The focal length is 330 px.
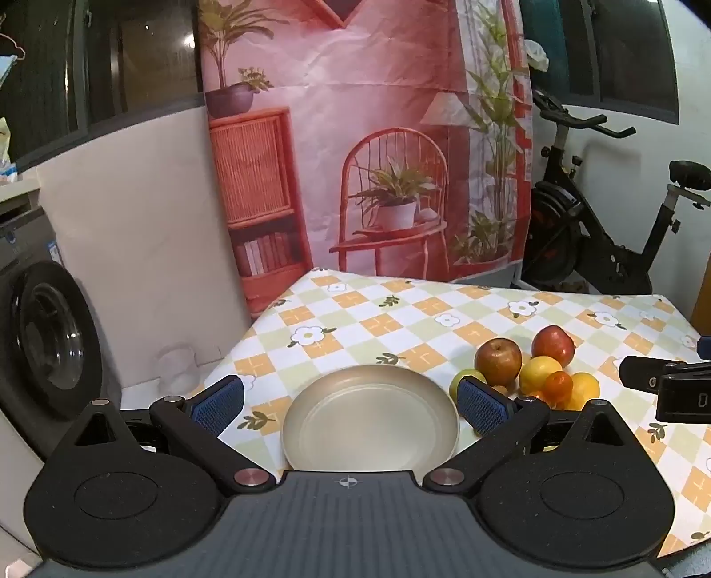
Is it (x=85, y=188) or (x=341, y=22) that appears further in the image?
(x=85, y=188)

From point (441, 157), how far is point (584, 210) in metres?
0.720

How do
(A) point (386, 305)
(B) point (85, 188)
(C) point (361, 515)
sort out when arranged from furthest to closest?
1. (B) point (85, 188)
2. (A) point (386, 305)
3. (C) point (361, 515)

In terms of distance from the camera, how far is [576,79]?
1201mm

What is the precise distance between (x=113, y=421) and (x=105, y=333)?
1328 mm

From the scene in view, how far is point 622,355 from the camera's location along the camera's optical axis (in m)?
0.403

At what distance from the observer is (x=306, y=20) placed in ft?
2.198

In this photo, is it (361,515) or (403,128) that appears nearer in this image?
(361,515)

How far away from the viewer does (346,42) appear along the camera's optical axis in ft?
2.433

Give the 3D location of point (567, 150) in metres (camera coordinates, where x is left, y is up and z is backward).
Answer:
(-0.998, 0.685, -1.162)

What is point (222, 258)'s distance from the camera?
3.759 ft

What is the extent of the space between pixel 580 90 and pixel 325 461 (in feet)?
6.650

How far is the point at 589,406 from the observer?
3.02 inches

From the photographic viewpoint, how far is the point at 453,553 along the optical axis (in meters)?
0.039

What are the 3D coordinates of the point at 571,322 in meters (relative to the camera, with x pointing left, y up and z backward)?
(-0.403, -0.040, -0.506)

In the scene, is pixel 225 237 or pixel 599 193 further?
pixel 599 193

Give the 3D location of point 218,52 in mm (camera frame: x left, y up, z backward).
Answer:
(331, 631, -625)

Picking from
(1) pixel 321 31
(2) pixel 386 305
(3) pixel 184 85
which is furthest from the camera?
(3) pixel 184 85

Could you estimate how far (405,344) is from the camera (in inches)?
20.11

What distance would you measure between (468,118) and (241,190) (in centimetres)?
81.7

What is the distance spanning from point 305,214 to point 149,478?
3.018 ft

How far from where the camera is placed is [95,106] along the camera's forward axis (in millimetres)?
812

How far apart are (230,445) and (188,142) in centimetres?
99.3
